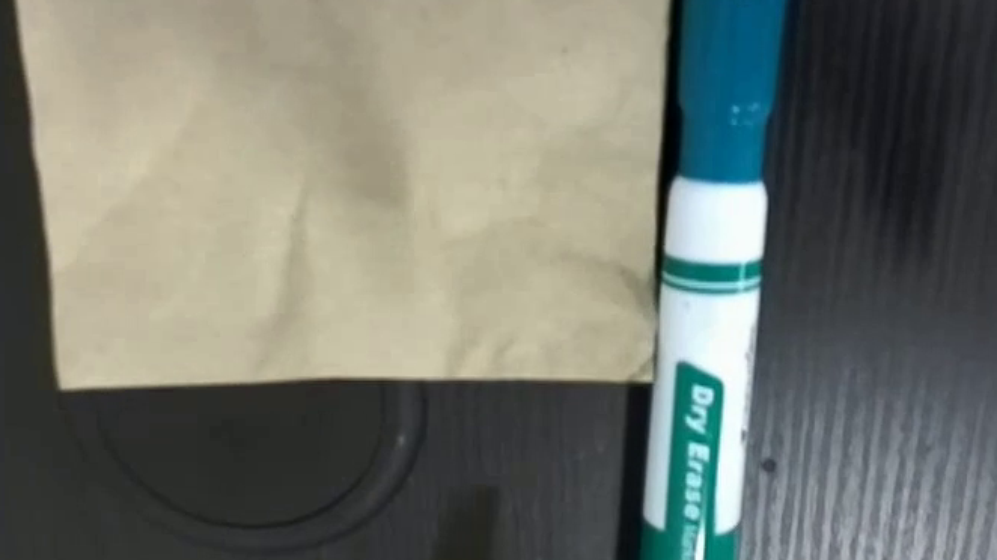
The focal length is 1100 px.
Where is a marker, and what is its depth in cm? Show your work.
Location: (705, 312)
Edges: (657, 308), (757, 317)
Span in pixels = √((757 - 657)² + (317 - 308)²) = 100 px
Actual span ≈ 1.8 cm
Distance = focal length × actual span / span in pixels = 1100 × 1.8 / 100 = 19.8 cm
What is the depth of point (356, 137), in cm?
19.3
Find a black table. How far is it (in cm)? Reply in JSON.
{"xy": [976, 434], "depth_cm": 22.0}
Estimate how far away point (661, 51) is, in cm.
18.6
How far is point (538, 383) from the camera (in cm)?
21.6
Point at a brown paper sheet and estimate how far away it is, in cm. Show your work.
Location: (356, 133)
Edges: (32, 124), (660, 124)
Span in pixels = 660 - 32 = 628 px
Actual span ≈ 10.8 cm
Distance = focal length × actual span / span in pixels = 1100 × 10.8 / 628 = 18.9 cm
